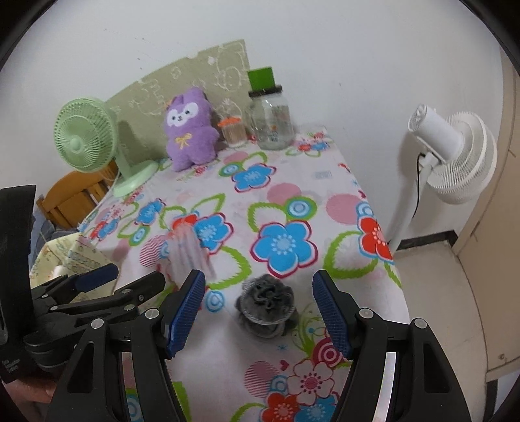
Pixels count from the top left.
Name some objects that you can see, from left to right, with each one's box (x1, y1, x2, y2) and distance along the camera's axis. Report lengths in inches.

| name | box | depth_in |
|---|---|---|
| purple plush toy | [164, 87, 219, 171] | 16.4 |
| gray mesh scrubber | [236, 274, 298, 338] | 5.3 |
| glass jar | [246, 67, 294, 150] | 14.4 |

